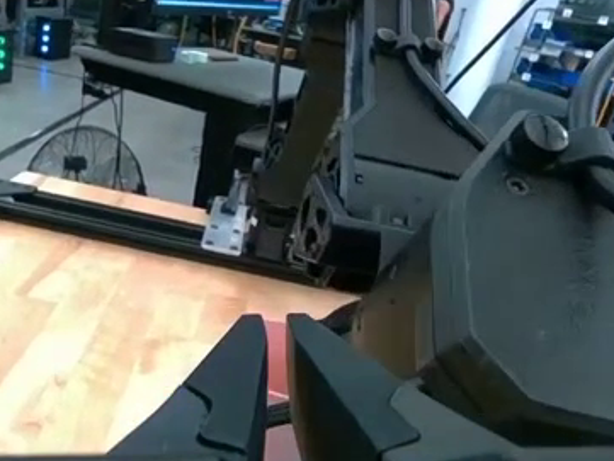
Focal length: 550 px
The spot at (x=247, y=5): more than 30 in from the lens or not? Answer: Yes.
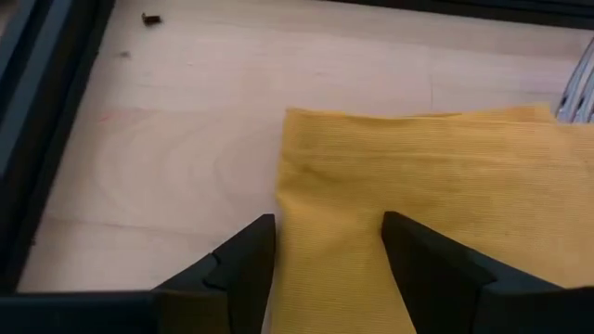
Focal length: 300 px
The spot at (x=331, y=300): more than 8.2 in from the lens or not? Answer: No.
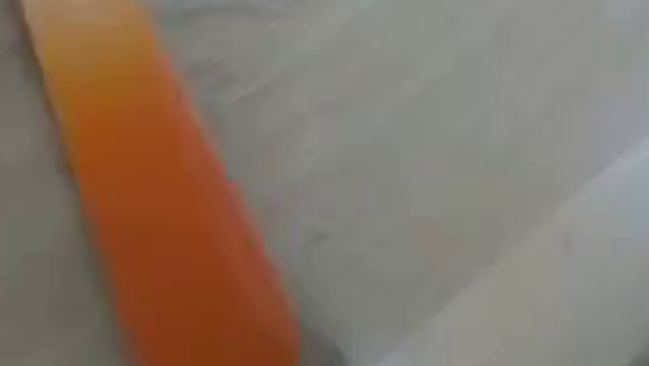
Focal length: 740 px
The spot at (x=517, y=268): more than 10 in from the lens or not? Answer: No.
